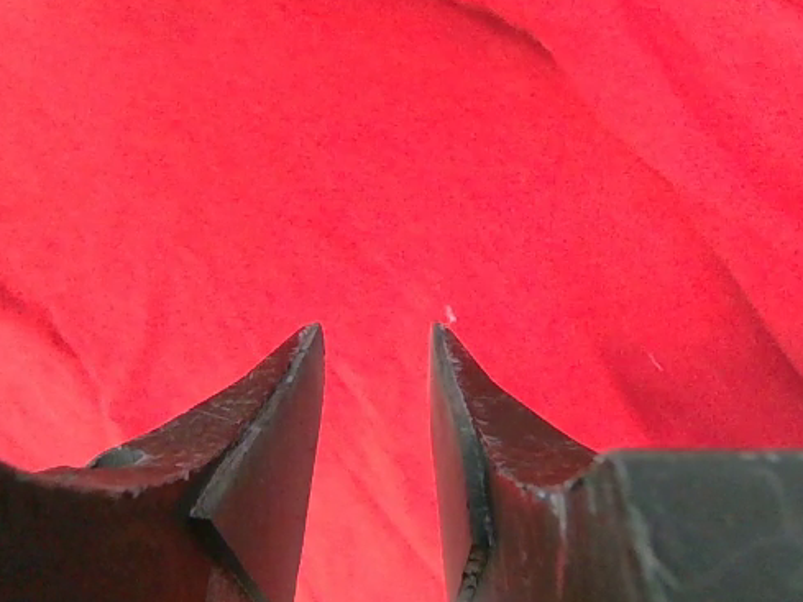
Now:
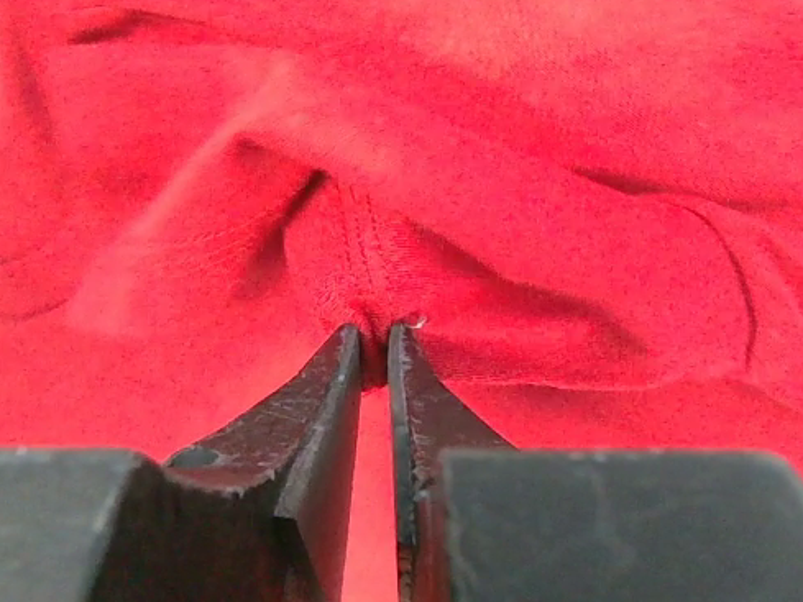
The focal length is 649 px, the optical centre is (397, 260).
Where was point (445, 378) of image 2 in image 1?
moved
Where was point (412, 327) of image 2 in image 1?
moved
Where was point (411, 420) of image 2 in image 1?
on the gripper
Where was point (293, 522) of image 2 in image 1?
on the gripper
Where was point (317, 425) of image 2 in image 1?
on the gripper
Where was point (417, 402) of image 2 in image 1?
on the gripper
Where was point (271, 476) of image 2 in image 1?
on the gripper
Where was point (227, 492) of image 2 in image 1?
on the gripper
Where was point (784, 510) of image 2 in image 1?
on the gripper
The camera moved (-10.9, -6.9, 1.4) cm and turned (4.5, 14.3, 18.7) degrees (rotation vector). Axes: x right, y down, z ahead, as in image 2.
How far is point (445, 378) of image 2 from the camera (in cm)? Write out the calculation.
In image 1: it moved, so can't triangulate
Depth by eye ≈ 16.1 cm
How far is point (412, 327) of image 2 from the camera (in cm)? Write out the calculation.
In image 1: it moved, so can't triangulate
Depth by eye ≈ 15.2 cm
